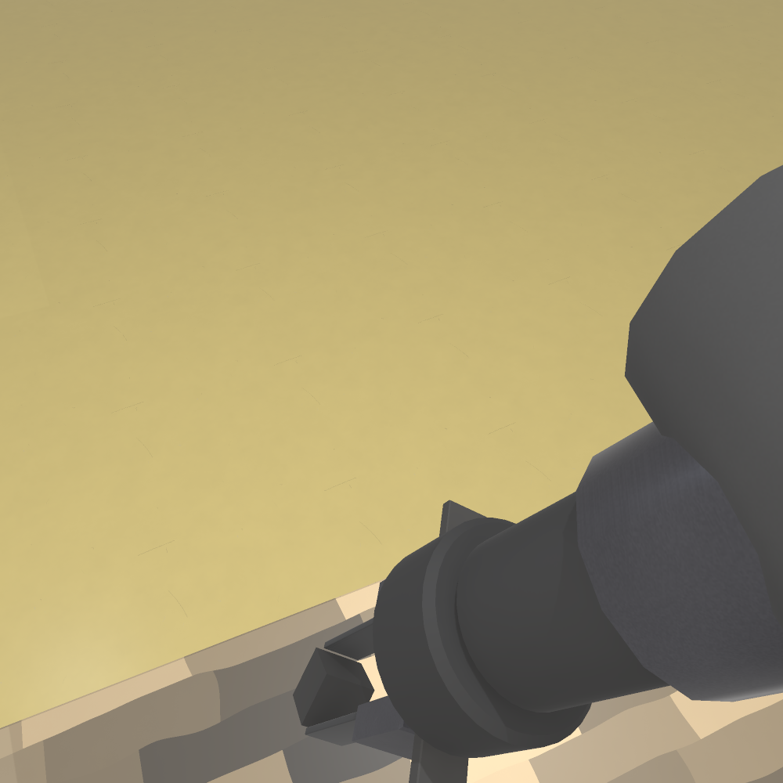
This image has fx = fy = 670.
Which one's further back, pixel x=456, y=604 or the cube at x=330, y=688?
The cube at x=330, y=688
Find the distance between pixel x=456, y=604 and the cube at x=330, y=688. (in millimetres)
130 mm
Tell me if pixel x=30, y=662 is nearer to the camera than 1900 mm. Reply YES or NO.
YES
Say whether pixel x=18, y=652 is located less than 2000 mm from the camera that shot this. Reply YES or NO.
YES
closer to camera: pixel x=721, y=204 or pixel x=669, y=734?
Pixel x=669, y=734
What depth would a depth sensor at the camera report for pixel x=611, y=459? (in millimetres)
175 mm
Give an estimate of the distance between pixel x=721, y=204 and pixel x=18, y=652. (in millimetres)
2204 mm
